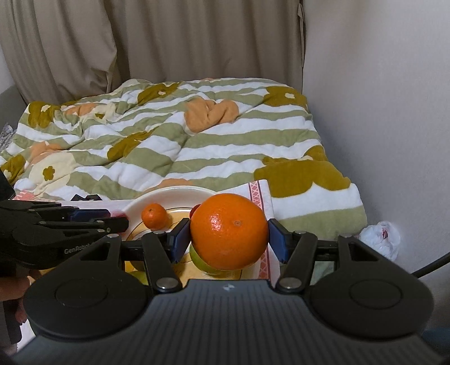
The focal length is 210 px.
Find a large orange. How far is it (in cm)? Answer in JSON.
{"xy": [228, 226], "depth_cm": 11.3}
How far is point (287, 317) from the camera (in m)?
0.043
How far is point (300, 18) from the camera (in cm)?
84.3
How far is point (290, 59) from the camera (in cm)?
110.9
